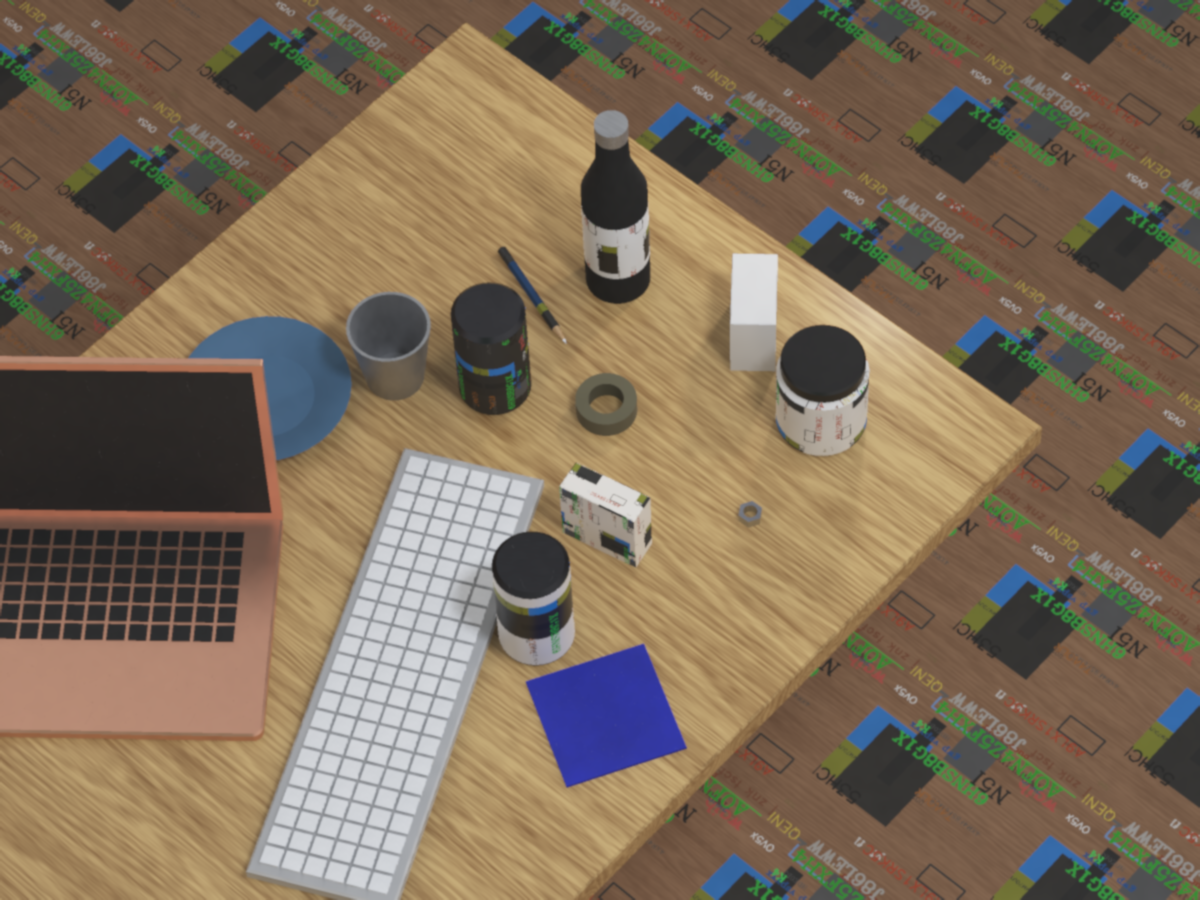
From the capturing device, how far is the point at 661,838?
4063 mm

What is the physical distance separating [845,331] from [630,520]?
26.1 centimetres

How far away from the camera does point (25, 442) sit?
10.752 feet

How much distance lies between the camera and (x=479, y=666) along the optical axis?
3258 millimetres

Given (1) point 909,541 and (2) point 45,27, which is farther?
(2) point 45,27

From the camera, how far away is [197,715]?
323.8cm

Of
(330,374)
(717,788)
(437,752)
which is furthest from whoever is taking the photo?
(717,788)

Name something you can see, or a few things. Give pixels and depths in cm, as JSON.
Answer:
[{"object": "keyboard", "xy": [394, 683], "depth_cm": 324.6}, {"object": "jar", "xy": [822, 390], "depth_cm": 329.2}]

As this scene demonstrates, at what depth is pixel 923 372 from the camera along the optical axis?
341.8 cm

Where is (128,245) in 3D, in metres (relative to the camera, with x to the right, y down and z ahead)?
(-0.561, -0.244, 4.508)

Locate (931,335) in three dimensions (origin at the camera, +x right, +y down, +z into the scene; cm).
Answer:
(38.6, -13.3, 440.3)

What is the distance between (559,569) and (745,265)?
15.02 inches

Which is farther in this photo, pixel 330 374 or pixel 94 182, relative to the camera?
pixel 94 182

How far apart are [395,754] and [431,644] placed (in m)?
0.112

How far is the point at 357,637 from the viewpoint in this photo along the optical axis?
10.735 feet

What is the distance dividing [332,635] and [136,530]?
20.4 centimetres

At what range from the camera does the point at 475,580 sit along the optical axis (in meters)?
3.299

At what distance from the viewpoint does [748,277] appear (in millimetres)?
3389
